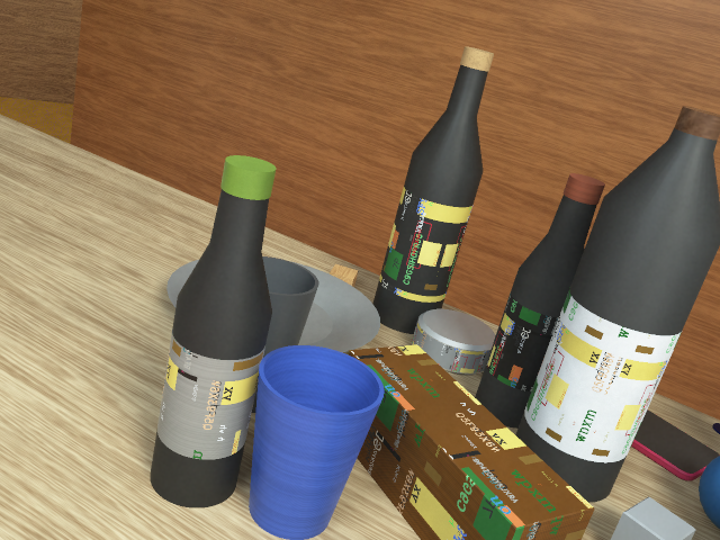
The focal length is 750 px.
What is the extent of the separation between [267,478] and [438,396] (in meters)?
0.150

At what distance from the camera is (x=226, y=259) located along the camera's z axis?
1.451ft

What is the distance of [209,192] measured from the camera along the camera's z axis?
143.0 centimetres

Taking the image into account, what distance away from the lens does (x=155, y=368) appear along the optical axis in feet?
2.092

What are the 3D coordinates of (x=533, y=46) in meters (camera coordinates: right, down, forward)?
(0.252, -0.324, 1.088)

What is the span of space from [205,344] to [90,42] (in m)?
1.232

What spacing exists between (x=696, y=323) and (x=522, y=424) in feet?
1.843

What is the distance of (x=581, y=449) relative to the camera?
585mm

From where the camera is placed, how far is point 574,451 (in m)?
0.588

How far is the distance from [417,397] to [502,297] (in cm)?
67.6

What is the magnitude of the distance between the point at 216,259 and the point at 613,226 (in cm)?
28.7

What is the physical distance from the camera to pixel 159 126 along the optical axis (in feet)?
4.761

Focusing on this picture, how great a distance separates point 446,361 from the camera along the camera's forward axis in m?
0.746

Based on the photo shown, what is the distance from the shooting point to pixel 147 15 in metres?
1.402

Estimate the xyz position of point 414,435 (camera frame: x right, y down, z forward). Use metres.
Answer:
(0.038, 0.116, 0.523)

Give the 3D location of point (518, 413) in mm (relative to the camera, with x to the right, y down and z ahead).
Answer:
(143, 130, 679)

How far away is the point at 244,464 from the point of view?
0.549 m

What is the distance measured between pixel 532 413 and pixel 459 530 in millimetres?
160
